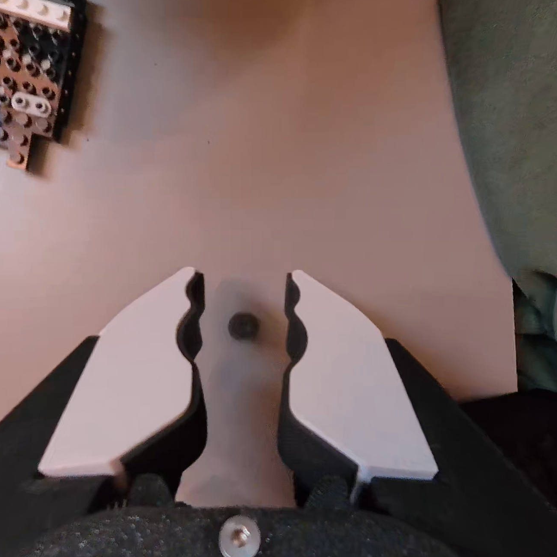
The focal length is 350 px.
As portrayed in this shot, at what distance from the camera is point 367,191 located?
181 millimetres

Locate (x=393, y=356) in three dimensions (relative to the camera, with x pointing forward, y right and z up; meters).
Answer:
(0.089, 0.028, -0.020)

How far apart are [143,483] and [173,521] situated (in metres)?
0.011

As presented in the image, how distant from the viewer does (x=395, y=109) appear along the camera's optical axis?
0.184m

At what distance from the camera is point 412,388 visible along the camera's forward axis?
80mm

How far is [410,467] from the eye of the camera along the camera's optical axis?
63 mm

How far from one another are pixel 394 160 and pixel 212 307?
117mm

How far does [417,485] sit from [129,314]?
0.260 feet

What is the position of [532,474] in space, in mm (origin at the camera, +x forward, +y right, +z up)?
(175, 121, -96)

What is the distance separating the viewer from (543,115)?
158mm

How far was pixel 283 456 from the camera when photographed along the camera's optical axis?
0.075 meters

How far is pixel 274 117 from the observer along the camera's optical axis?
6.76 inches

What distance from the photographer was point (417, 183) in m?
0.187

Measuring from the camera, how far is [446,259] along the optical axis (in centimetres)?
19.0

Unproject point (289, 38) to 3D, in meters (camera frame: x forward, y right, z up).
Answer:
(0.174, 0.004, 0.113)
